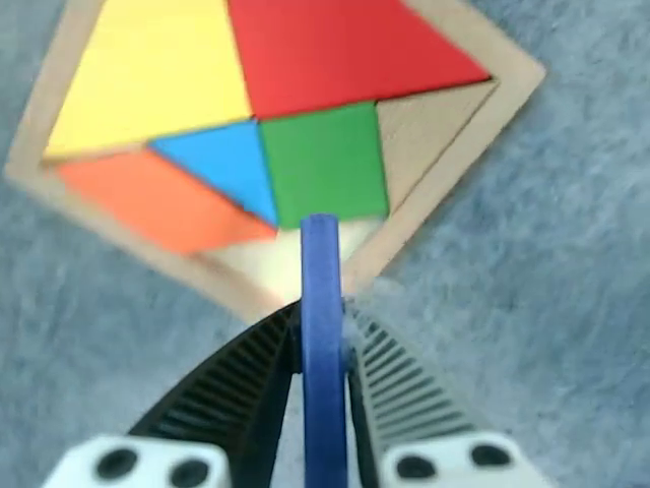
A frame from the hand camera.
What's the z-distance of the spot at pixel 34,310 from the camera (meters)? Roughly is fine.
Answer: Roughly 0.18 meters.
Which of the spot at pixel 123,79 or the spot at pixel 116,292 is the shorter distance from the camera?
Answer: The spot at pixel 123,79.
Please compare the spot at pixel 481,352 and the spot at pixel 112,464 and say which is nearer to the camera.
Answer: The spot at pixel 112,464.
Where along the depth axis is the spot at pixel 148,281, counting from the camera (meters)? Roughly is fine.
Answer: Roughly 0.17 meters.
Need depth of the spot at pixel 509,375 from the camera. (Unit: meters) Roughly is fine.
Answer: Roughly 0.18 meters.
